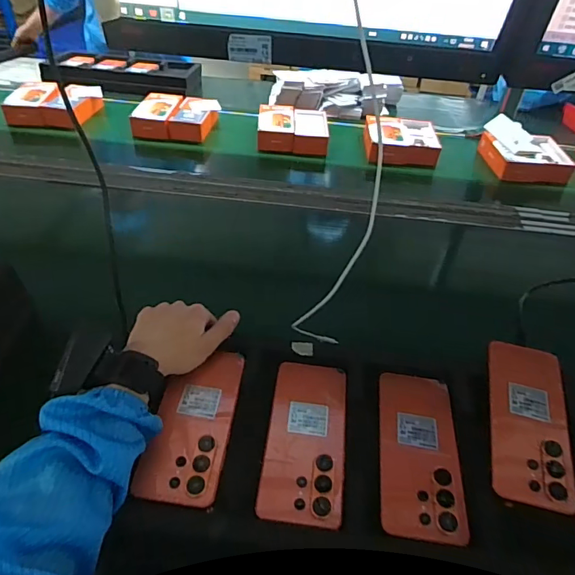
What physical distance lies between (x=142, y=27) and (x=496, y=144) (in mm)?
1294

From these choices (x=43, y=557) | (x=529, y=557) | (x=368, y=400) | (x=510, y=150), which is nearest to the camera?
(x=43, y=557)

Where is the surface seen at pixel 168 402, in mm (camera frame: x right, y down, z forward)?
(-124, 120, 461)

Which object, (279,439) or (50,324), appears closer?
(279,439)

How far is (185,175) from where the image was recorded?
3.534 ft

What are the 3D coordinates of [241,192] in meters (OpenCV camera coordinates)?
(-0.110, -0.226, 1.057)

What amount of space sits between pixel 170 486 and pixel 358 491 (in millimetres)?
169

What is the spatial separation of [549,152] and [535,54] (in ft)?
3.23

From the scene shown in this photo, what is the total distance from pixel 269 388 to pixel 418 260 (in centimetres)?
135.1

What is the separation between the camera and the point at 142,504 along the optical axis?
38.1 centimetres

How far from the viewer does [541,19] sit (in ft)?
1.22

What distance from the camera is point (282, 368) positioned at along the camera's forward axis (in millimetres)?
496

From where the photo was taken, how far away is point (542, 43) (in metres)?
0.38

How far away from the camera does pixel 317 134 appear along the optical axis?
119.2 cm

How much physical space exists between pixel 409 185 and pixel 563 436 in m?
0.93

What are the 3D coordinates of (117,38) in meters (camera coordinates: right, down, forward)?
(-0.620, -0.904, 1.619)

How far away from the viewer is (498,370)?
1.563 feet

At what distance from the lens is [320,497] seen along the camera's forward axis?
15.61 inches

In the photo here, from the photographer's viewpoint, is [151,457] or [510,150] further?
[510,150]

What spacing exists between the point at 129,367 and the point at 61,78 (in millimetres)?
1440

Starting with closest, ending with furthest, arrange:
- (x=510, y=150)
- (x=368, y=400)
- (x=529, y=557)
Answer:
(x=529, y=557) → (x=368, y=400) → (x=510, y=150)

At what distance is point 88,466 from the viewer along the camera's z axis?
0.34 meters

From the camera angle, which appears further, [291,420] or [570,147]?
[570,147]
